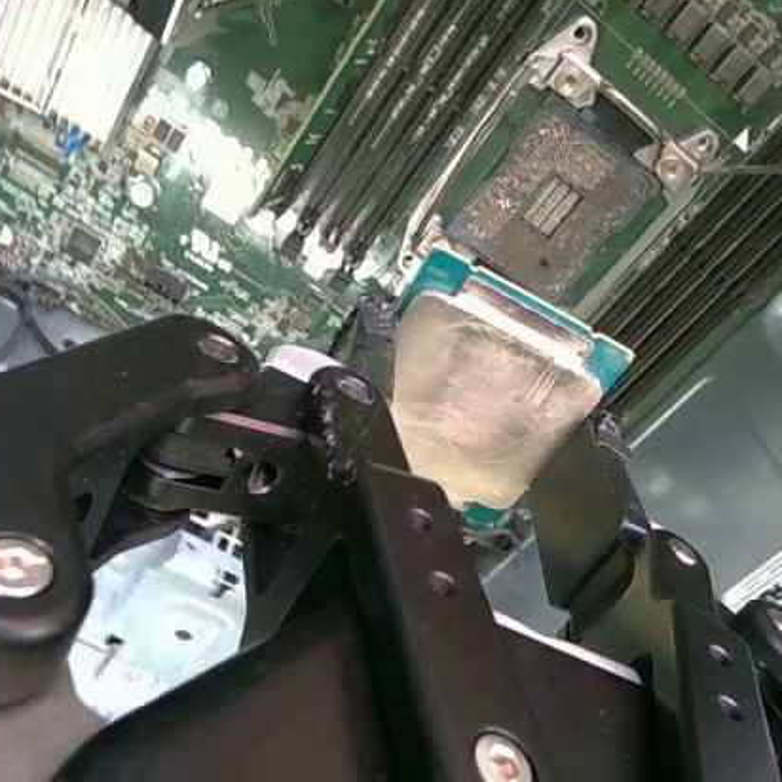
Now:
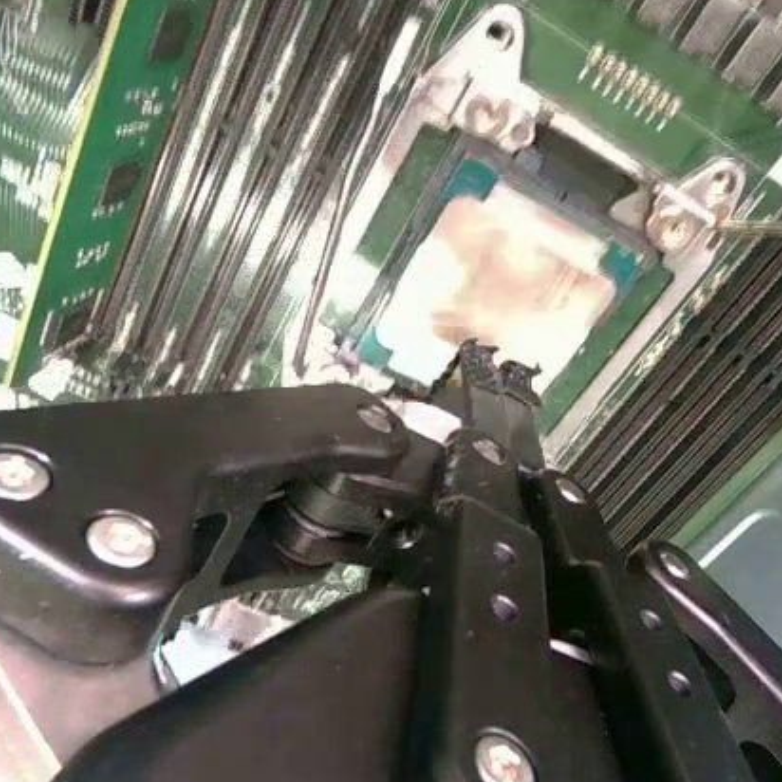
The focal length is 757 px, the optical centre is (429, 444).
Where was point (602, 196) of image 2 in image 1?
[630, 144]
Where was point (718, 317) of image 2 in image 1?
[692, 235]
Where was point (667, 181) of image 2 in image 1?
[671, 139]
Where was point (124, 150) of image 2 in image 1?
[351, 75]
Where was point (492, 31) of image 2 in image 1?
[578, 31]
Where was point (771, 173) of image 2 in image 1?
[735, 141]
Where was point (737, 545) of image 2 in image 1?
[690, 400]
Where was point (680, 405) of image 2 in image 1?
[662, 294]
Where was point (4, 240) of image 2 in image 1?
[235, 128]
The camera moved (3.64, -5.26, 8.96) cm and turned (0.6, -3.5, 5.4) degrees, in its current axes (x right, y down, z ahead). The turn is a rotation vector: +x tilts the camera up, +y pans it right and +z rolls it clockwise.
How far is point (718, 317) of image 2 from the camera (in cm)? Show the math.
In image 1: (692, 235)
Lens distortion: small
Without the rotation = (692, 235) rotated by (-0.6, 3.5, -5.4) degrees = (723, 212)
Disparity in y = 212 - 317 = -105 px
Pixels from centre = 212 - 444 = -232 px
Depth = (focal length * move down - pixels from centre * move ahead) / disparity = (757 * (-5.26) - (-232) * 8.96) / (-105) = (-3981.82 - (-2078.72)) / (-105) = -1903.1 / (-105) = 18.1 cm
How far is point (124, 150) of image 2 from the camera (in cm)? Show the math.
In image 1: (351, 75)
Lens distortion: small
Without the rotation = (351, 75) rotated by (-0.6, 3.5, -5.4) degrees = (364, 94)
Disparity in x = 364 - 124 = 240 px
Pixels from centre = 364 - 429 = -65 px
Depth = (focal length * move right - pixels from centre * move ahead) / disparity = (757 * 3.64 - (-65) * 8.96) / 240 = (2755.48 - (-582.4)) / 240 = 3337.88 / 240 = 13.9 cm
